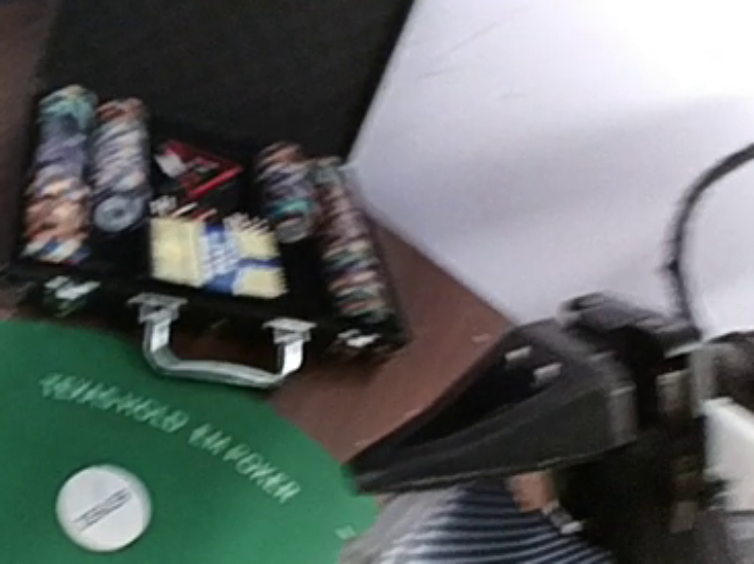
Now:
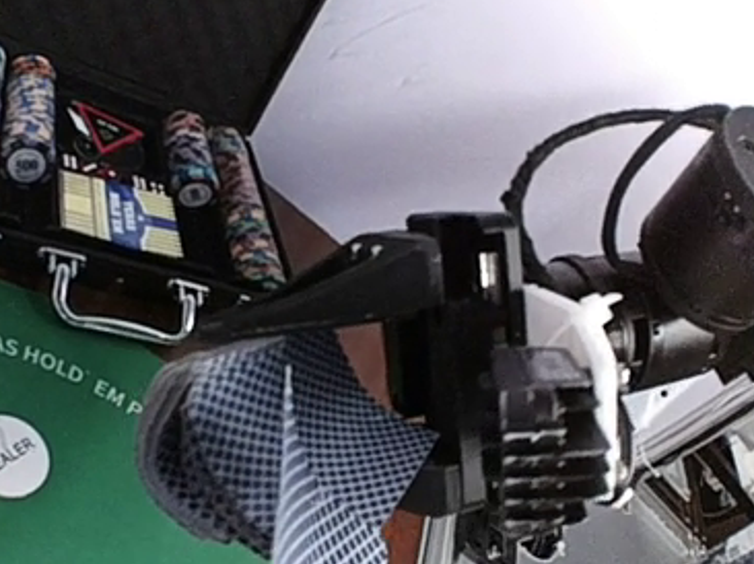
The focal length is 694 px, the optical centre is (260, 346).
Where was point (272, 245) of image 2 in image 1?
[374, 278]
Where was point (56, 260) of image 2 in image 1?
[146, 311]
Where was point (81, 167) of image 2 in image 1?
[170, 212]
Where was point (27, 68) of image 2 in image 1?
[111, 116]
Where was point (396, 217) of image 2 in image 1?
[502, 237]
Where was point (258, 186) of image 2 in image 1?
[356, 217]
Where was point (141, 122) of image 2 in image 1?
[234, 157]
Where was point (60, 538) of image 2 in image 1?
out of view
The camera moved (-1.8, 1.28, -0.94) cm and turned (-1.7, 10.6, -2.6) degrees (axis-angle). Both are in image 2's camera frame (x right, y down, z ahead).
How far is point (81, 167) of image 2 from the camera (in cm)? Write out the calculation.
In image 1: (170, 212)
Lens distortion: too large to triangulate
Estimated depth ≈ 48.8 cm
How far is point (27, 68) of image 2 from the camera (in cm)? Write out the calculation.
In image 1: (111, 116)
Lens distortion: too large to triangulate
Estimated depth ≈ 48.3 cm
